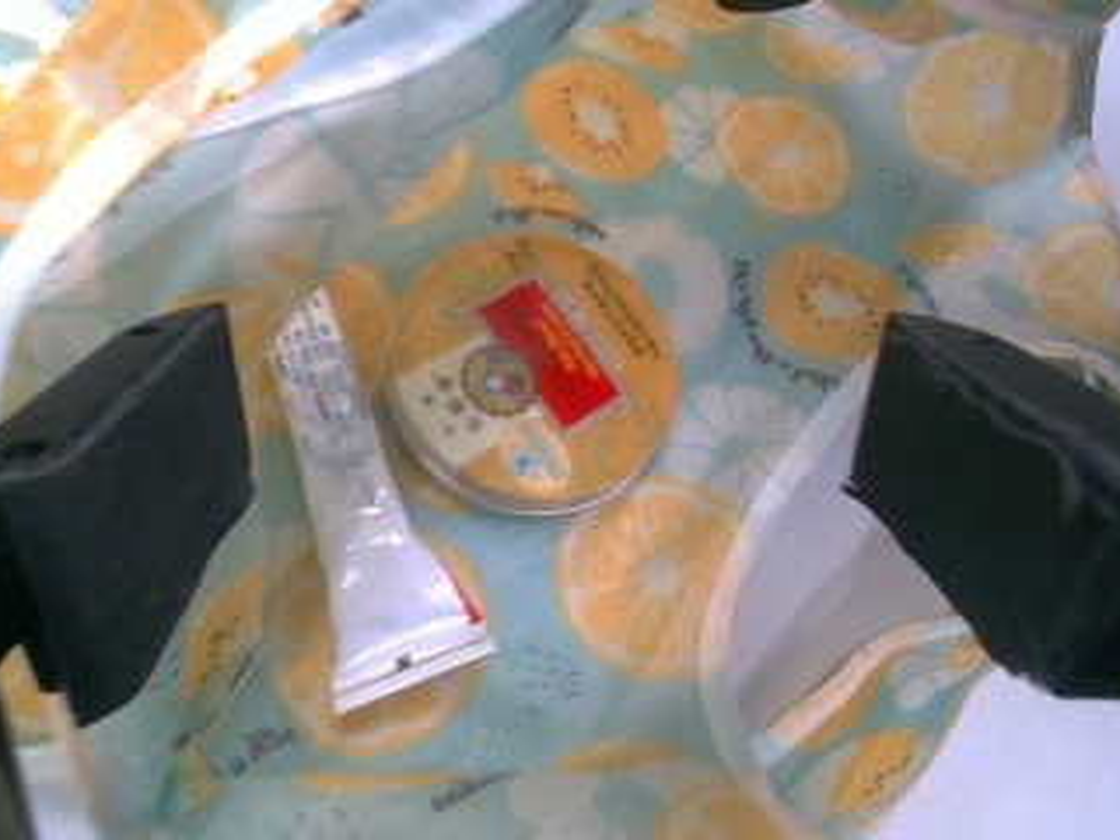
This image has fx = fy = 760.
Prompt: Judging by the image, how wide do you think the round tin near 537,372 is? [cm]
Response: About 6.9 centimetres.

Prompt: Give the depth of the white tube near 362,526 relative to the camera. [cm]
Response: Looks like 16.5 centimetres.

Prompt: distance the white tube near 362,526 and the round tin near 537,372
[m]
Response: About 0.054 metres apart.

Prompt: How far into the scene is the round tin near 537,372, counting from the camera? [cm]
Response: The round tin near 537,372 sits about 17.9 centimetres away.

